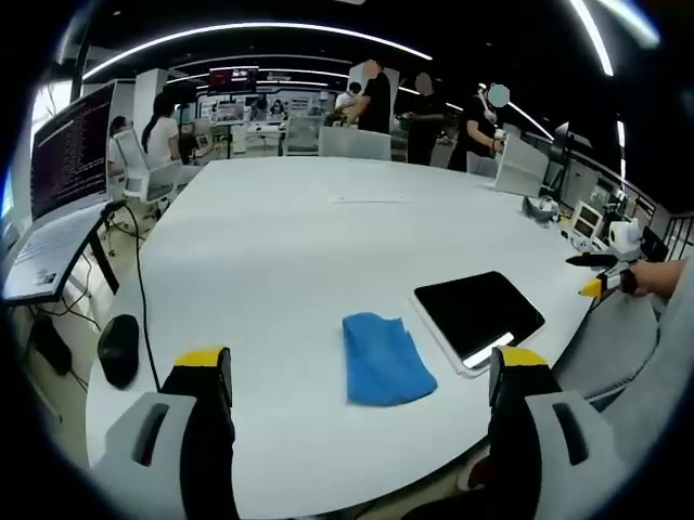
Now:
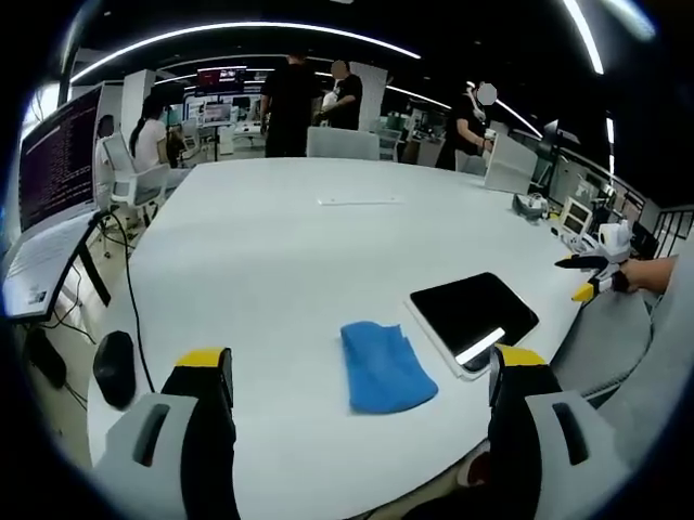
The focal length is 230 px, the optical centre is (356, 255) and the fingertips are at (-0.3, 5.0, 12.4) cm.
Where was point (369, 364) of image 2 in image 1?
[369, 356]
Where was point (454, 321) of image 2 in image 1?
[458, 318]
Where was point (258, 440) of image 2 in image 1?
[256, 432]
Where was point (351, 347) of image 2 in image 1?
[352, 338]
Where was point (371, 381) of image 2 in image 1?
[370, 374]
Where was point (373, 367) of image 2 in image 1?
[373, 359]
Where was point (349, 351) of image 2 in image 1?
[350, 342]
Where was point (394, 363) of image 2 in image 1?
[394, 356]
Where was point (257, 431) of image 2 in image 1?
[256, 423]
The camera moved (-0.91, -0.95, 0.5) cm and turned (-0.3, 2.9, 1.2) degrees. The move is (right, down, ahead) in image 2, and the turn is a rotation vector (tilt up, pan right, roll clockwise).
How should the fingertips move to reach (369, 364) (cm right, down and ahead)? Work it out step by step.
Match in image 1: (369, 356)
Lens distortion: too large to triangulate
Estimated depth ≈ 23.1 cm
Right of the camera ≈ 1.4 cm
Down from the camera ≈ 11.9 cm
Offset = (right, down, depth) − fingertips = (1.4, 11.9, 23.1) − (-0.3, 5.0, 12.4) = (1.7, 6.9, 10.7) cm
Would closing now pinch that exact spot? no
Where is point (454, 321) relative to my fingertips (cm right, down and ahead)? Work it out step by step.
Match in image 1: (458, 318)
Lens distortion: small
Without the rotation = (458, 318) rotated by (0.3, -2.9, -1.2) degrees = (445, 313)
Disparity in x = 445 − 454 = -9 px, too small to triangulate
Estimated depth ≈ 30.6 cm
Right of the camera ≈ 14.5 cm
Down from the camera ≈ 9.6 cm
Offset = (right, down, depth) − fingertips = (14.5, 9.6, 30.6) − (-0.3, 5.0, 12.4) = (14.8, 4.6, 18.2) cm
Would closing now pinch that exact spot? no
